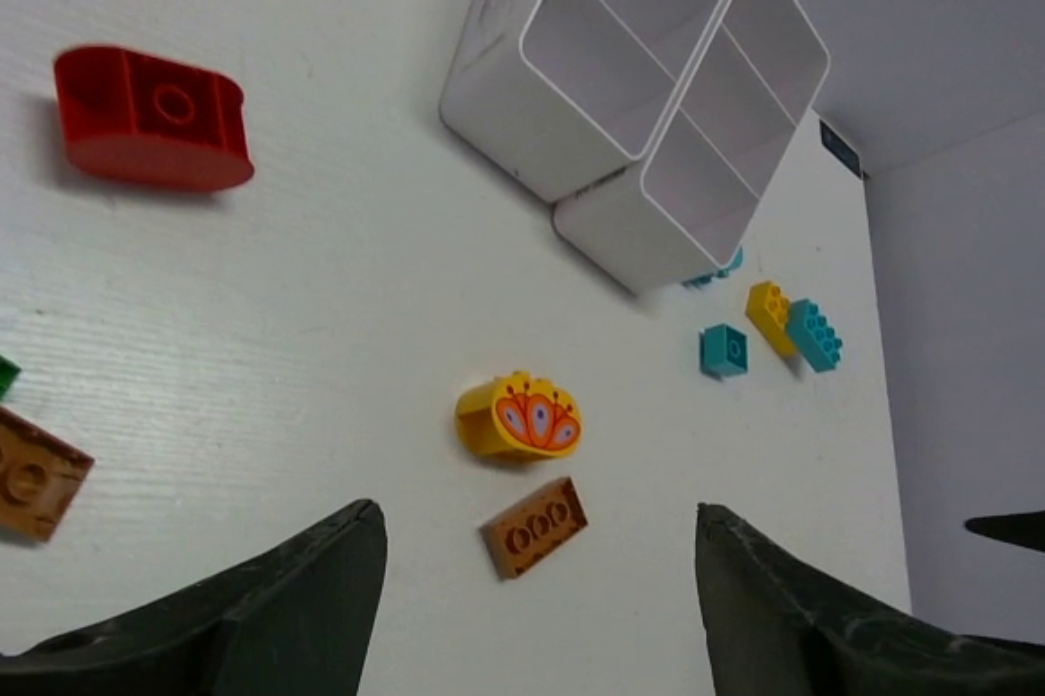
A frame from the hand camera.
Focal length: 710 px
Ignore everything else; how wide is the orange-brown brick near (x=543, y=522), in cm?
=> 3.5 cm
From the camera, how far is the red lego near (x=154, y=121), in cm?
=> 24.6 cm
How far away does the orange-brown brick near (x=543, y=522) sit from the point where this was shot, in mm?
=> 392 mm
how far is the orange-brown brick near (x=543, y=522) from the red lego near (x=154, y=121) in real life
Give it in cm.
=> 25.3 cm
